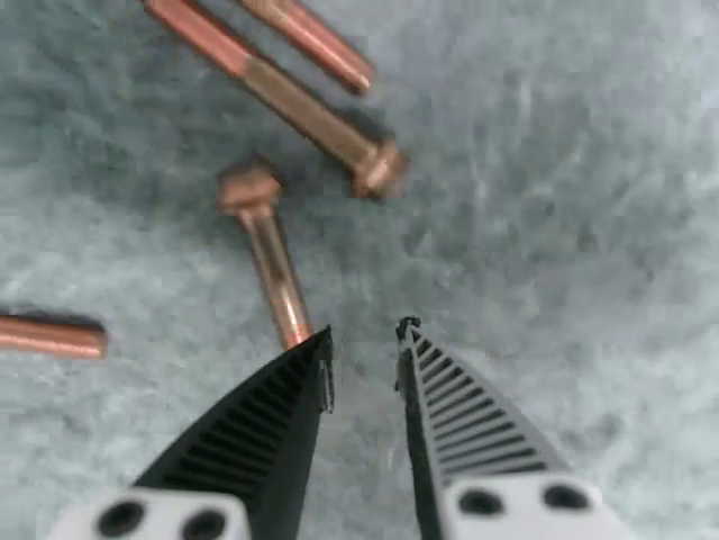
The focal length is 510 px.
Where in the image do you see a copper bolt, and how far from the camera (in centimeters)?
[270, 260], 14.0 centimeters

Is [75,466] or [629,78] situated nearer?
[629,78]

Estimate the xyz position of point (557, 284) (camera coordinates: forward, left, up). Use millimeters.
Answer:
(155, -60, -5)

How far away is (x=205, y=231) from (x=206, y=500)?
8.6 cm

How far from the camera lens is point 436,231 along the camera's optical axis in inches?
5.82

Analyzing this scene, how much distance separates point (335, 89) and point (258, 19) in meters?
0.025

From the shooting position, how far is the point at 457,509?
0.074 meters

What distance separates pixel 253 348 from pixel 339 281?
0.111 ft

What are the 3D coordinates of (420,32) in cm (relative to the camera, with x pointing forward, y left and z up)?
(13.3, -1.6, 6.2)

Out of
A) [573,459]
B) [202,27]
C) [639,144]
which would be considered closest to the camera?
[202,27]

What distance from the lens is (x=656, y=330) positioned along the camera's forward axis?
0.528 ft

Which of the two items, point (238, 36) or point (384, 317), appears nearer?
point (238, 36)

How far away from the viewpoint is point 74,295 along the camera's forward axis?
0.484 feet

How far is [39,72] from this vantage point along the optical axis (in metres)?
0.130

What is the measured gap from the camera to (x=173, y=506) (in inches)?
2.84

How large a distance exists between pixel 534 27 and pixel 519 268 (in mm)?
66

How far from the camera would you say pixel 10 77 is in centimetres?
13.0

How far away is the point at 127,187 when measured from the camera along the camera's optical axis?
14.0cm
